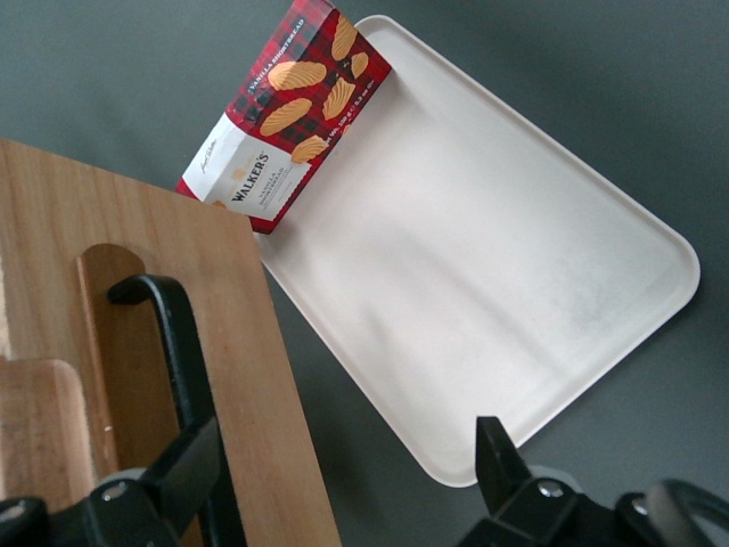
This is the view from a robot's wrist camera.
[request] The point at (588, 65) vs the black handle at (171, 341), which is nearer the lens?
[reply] the black handle at (171, 341)
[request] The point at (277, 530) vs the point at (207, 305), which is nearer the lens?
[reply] the point at (277, 530)
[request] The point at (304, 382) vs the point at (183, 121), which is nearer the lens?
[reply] the point at (304, 382)
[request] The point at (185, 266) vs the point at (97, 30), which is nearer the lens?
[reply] the point at (185, 266)
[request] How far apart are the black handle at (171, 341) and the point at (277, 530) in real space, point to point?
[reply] 10.9 centimetres
